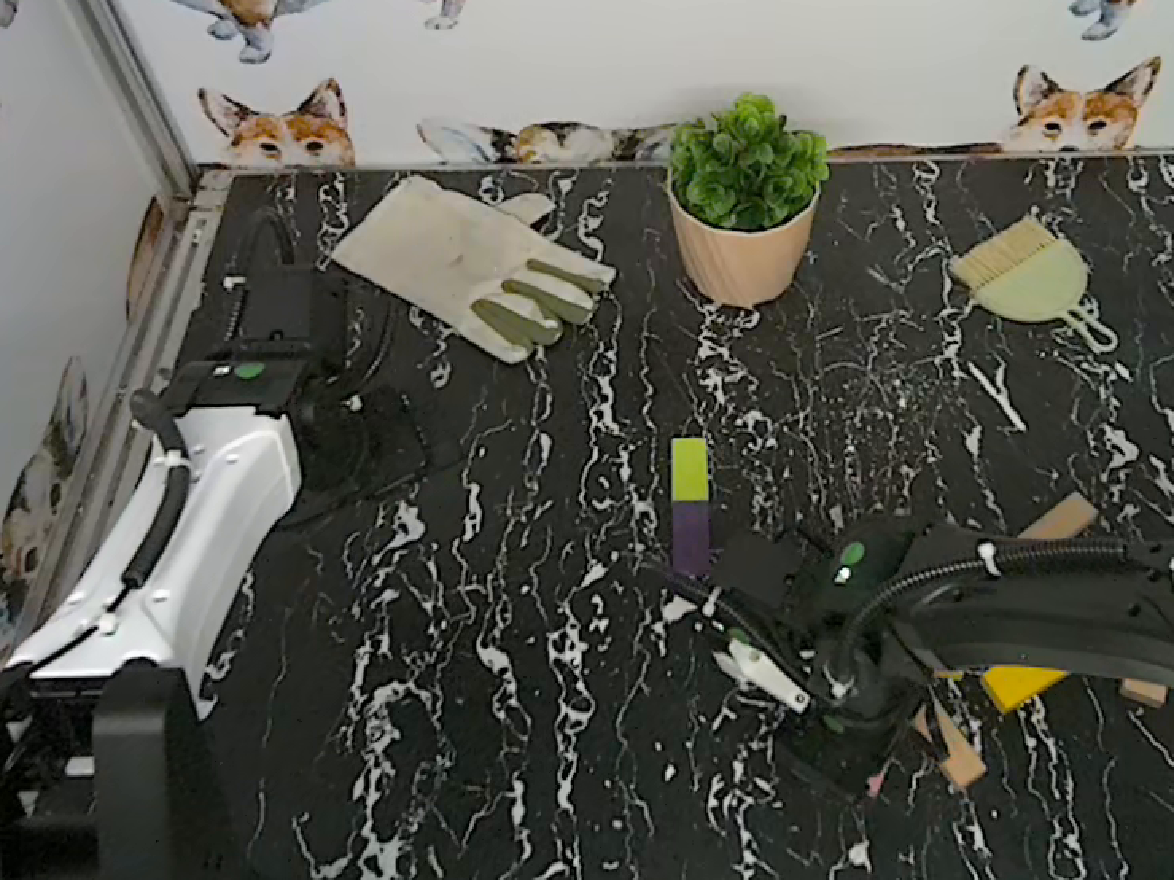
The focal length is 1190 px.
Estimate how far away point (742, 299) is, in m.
1.112
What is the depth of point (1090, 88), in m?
1.222
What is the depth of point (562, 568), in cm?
95.6
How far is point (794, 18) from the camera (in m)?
1.145
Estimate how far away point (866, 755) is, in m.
0.762
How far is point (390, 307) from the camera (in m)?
1.131
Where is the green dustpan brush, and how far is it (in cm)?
(1034, 274), 114.5 cm
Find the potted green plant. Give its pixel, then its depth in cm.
(745, 185), 103.6 cm
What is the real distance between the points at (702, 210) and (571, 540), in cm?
30.1
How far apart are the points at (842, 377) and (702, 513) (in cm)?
19.5
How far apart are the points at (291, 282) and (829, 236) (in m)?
0.601
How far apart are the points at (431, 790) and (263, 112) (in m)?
0.697
